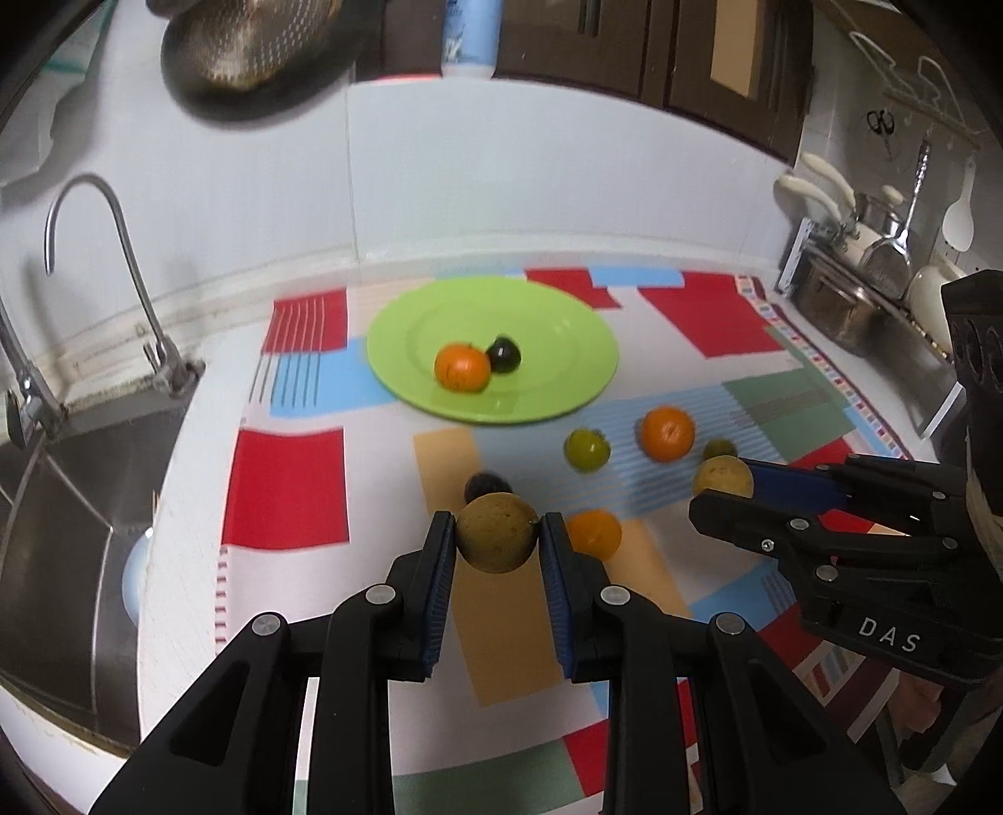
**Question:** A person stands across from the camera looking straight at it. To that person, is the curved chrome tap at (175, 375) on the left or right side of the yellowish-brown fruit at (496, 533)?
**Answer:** Right.

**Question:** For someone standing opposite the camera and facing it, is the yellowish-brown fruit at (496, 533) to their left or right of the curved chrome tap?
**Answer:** Left.

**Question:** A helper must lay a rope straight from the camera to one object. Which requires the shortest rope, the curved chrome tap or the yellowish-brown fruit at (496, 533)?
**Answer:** The yellowish-brown fruit.

